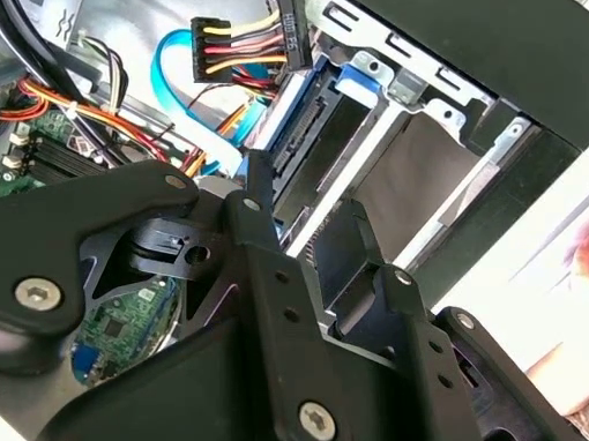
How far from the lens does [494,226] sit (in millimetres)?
191

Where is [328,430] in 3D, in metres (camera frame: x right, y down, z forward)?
(0.005, 0.029, 0.064)

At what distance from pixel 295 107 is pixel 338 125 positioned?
0.020 metres

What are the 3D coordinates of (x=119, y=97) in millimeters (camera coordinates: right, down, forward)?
(-105, -74, 270)

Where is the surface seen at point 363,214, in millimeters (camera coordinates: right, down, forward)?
(22, -2, 151)

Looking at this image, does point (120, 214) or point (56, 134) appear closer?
point (120, 214)

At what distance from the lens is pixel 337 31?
159 mm

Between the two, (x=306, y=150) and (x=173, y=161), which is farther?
(x=173, y=161)

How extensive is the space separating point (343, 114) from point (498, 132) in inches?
2.32

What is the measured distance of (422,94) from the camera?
0.185 metres

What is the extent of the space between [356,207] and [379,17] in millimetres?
65

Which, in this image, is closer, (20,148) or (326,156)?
(326,156)

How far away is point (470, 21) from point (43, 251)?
14.6 centimetres

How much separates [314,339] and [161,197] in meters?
0.048

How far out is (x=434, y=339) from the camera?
9.9cm

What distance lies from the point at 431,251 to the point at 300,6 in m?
0.112

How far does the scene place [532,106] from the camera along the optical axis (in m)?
0.168

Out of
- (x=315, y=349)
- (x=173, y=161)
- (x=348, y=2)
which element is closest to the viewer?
(x=315, y=349)

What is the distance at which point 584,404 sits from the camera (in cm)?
52.7

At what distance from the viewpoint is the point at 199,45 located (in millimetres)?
168

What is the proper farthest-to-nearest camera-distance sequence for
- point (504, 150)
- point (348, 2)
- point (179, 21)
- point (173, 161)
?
point (173, 161), point (179, 21), point (504, 150), point (348, 2)

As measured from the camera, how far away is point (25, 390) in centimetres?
6.2

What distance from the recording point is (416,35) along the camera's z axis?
155 mm
